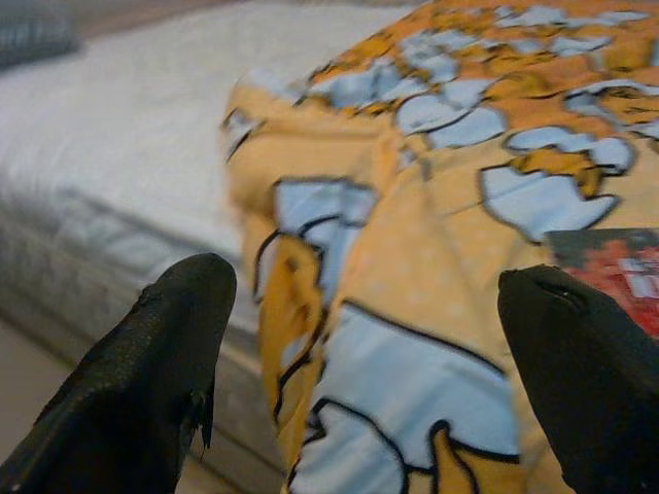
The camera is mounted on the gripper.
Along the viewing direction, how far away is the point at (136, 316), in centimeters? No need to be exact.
About 7 centimeters
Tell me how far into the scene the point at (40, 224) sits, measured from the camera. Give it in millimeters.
About 567 millimeters
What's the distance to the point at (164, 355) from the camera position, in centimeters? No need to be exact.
About 6 centimeters
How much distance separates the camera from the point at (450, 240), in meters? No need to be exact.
About 0.37 meters
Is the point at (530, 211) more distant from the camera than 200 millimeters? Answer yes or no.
Yes
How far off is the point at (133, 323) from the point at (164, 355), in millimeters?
About 9 millimeters
